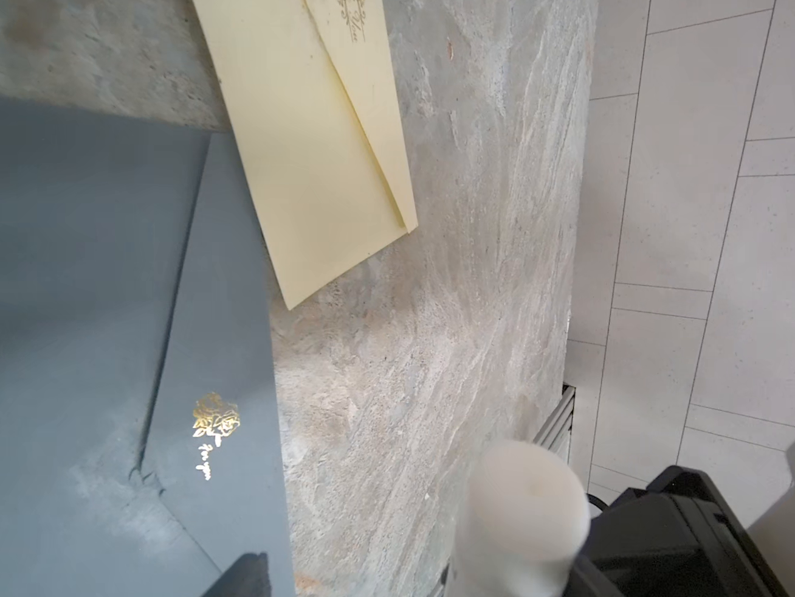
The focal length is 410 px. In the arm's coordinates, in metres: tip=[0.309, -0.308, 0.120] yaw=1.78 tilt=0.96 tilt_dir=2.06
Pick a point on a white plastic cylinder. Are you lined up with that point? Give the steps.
White plastic cylinder: pixel (521, 529)
Going straight down, the gripper lands at: (170, 441)
Error right in the picture ≈ 0.000 m
Error up in the picture ≈ 0.024 m (measured in the arm's xy plane; from this camera angle, the point appears below the landing spot)
Picture right, in the arm's axes = (cos(yaw), sin(yaw)) = (cos(1.78), sin(1.78)) = (-0.208, 0.978)
Picture up, in the arm's axes = (-sin(yaw), cos(yaw)) = (-0.978, -0.208)
Move = error right * picture right + error up * picture up = 0.000 * (-0.208, 0.978) + 0.024 * (-0.978, -0.208) = (-0.023, -0.005) m
Target = tip + move = (0.309, -0.308) + (-0.023, -0.005) = (0.286, -0.313) m
Distance to move = sqrt((-0.023)^2 + (-0.005)^2) = 0.024 m
Lined up (within 0.02 m)? 0.024 >= 0.02, so no
